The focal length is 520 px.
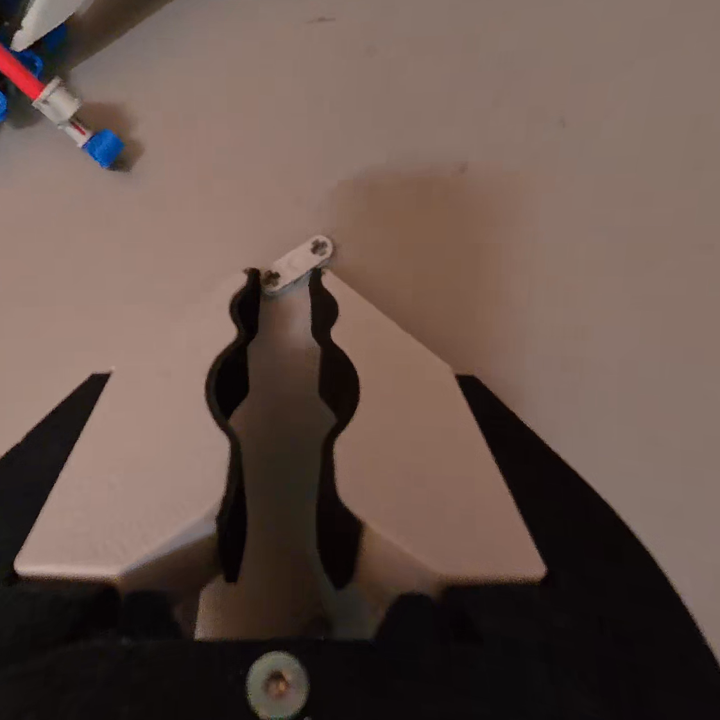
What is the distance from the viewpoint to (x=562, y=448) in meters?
0.162

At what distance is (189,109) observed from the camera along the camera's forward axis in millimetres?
150

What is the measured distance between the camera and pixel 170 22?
0.150 meters

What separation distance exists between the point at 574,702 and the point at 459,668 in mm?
11

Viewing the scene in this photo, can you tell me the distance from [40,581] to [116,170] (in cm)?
12.8

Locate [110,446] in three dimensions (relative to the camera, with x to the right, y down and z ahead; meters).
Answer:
(-0.040, 0.013, 0.077)

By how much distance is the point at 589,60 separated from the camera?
16.8 cm

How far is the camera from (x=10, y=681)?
0.157ft

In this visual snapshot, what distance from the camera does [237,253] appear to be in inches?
5.94

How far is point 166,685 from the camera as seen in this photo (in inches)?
1.95

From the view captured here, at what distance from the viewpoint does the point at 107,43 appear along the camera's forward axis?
5.79 inches

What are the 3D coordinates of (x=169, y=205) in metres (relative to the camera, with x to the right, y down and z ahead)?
(-0.060, -0.048, 0.149)

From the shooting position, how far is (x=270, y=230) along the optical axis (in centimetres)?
15.3

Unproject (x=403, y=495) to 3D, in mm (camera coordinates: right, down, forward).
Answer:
(5, 19, 77)
